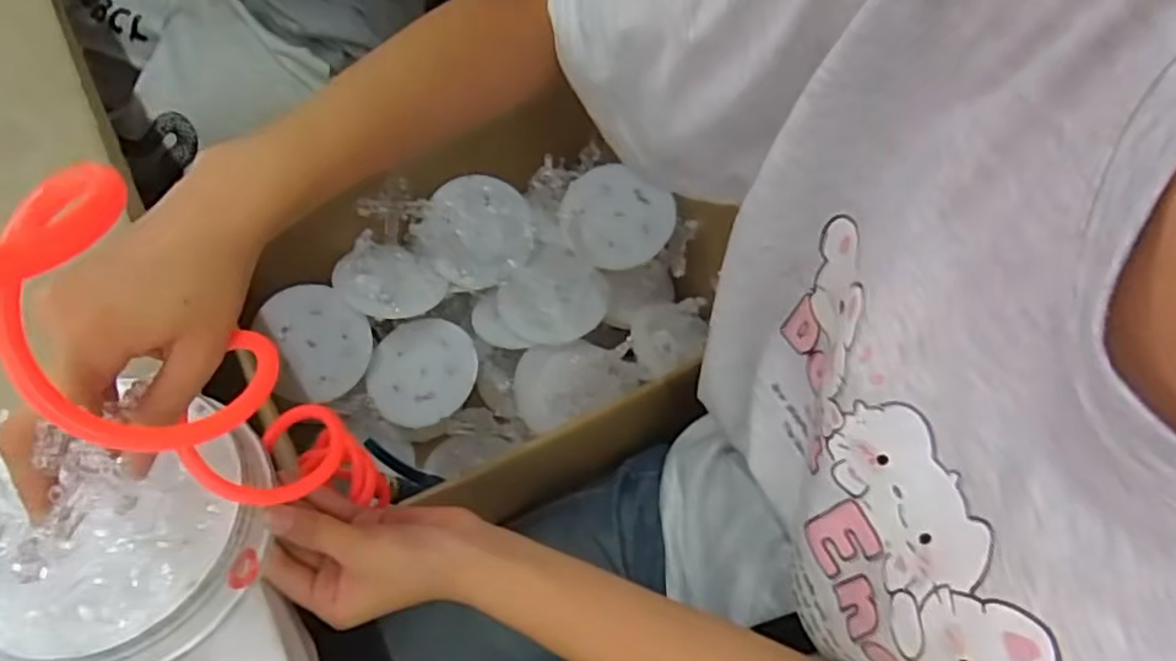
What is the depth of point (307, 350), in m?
0.800
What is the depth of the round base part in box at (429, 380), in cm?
82.7
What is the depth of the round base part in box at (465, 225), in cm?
85.2
